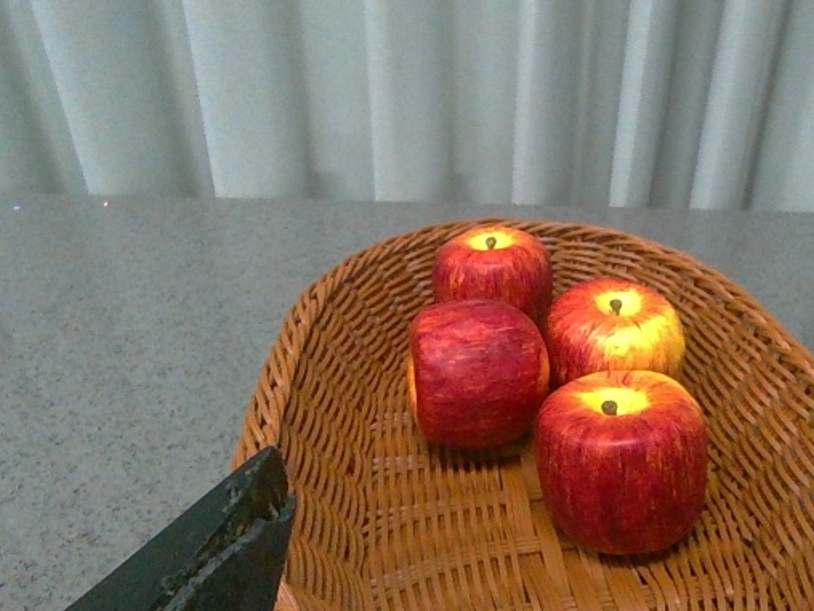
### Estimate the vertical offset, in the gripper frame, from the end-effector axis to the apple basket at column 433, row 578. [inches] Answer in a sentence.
The TCP, moving up or down in the tool frame to center on the apple basket at column 433, row 578, needs to go 5.5 in down.

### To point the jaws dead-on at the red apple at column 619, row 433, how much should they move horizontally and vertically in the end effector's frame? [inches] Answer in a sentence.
In the gripper frame, pointing the fingers straight at the red apple at column 619, row 433 calls for a shift of 1.6 in right and 3.2 in down.

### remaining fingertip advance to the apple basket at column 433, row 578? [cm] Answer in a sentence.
The axial distance from the jaws to the apple basket at column 433, row 578 is 8.5 cm.

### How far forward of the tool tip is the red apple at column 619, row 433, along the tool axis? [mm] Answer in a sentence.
In the gripper's forward direction, the gap from the tips to the red apple at column 619, row 433 measures 102 mm.

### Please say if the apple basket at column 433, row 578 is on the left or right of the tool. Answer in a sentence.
The apple basket at column 433, row 578 is positioned to the gripper's left.

